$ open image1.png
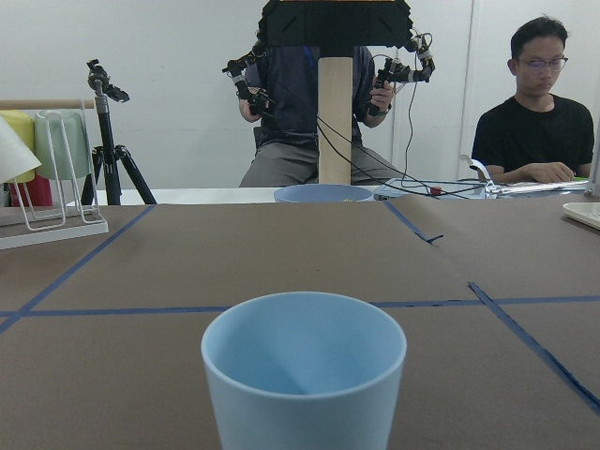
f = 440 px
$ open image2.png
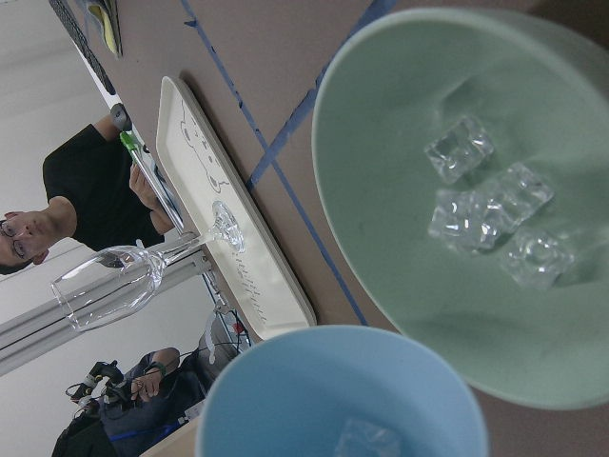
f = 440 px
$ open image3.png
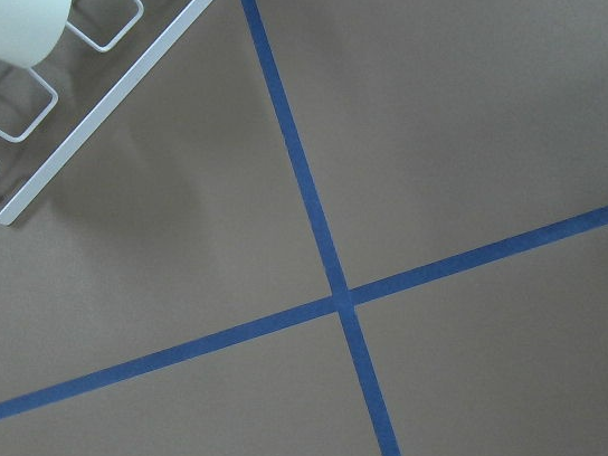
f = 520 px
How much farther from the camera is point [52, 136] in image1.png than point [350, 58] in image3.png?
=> 22.7 cm
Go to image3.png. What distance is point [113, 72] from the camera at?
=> 37.0 cm
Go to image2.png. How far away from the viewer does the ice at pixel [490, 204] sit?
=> 18.8 cm
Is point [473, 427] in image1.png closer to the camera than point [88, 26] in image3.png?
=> yep
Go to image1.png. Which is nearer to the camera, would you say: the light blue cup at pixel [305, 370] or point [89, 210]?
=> the light blue cup at pixel [305, 370]
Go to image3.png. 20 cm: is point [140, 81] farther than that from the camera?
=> yep
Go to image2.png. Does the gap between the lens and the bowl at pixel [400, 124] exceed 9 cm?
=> yep
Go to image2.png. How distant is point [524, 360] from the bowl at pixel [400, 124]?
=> 10.6 cm
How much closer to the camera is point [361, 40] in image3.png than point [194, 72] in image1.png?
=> 210.7 cm
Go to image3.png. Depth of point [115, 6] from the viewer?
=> 37.7 cm
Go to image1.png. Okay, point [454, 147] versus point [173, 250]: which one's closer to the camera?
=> point [173, 250]
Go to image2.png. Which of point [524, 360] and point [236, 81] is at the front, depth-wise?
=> point [524, 360]
